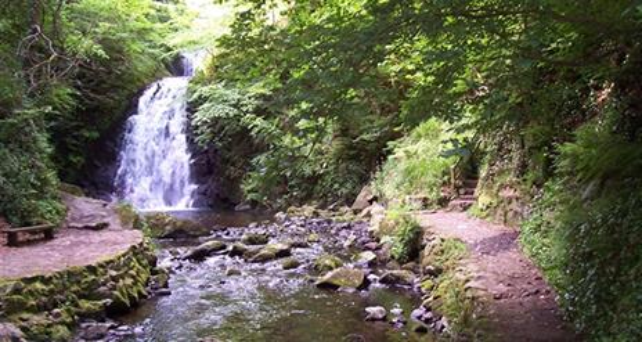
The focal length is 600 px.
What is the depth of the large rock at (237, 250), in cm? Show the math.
Endpoints: (229, 249), (247, 249)
Real size ≈ 33.8 cm
Apparent size = 247 - 229 = 18 px
Distance = focal length * real size / apparent size = 600 * 33.8 / 18 = 1126.7 cm
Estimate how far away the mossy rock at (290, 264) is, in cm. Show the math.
Endpoints: (281, 266), (300, 262)
Real size ≈ 32.2 cm
Apparent size = sqrt((300 - 281)^2 + (266 - 262)^2) = 19 px
Distance = focal length * real size / apparent size = 600 * 32.2 / 19 = 1016.8 cm
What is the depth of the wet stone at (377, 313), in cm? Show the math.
Endpoints: (365, 313), (387, 312)
Real size ≈ 26.1 cm
Apparent size = sqrt((387 - 365)^2 + (313 - 312)^2) = 22 px
Distance = focal length * real size / apparent size = 600 * 26.1 / 22 = 711.8 cm
